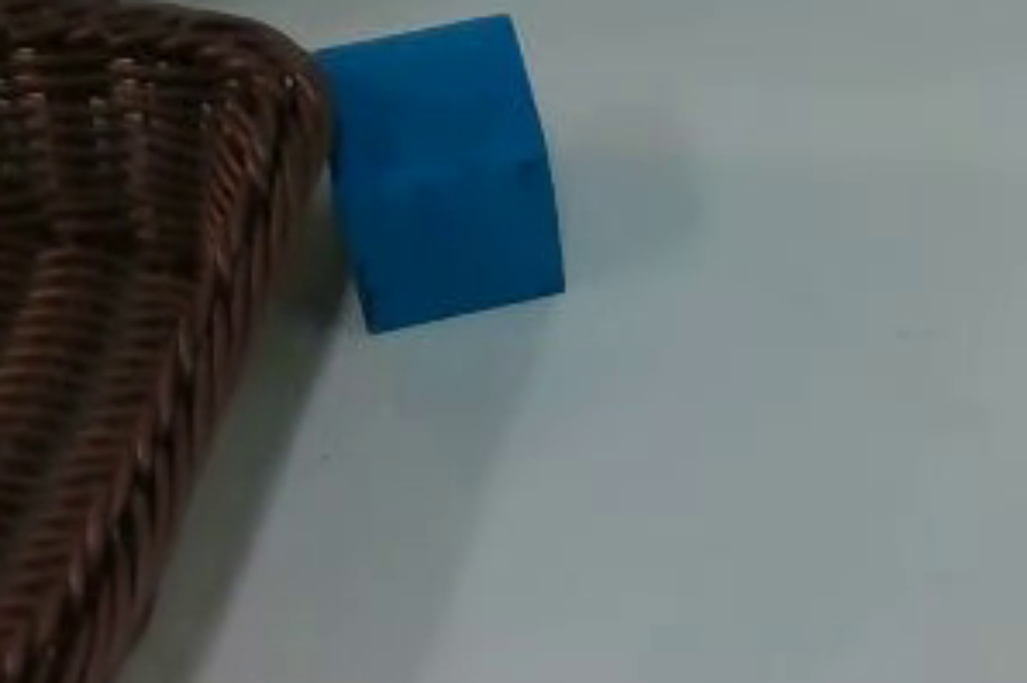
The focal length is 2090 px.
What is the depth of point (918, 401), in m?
0.482
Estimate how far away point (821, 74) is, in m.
0.552
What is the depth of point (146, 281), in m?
0.496
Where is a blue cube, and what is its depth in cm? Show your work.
Pixel: (446, 201)
Endpoints: (413, 32), (469, 313)
Size in pixels = √((469 − 413)² + (313 − 32)²) = 287 px
True size ≈ 6.7 cm
Distance from the camera = focal length × true size / size in pixels = 2090 × 6.7 / 287 = 48.8 cm
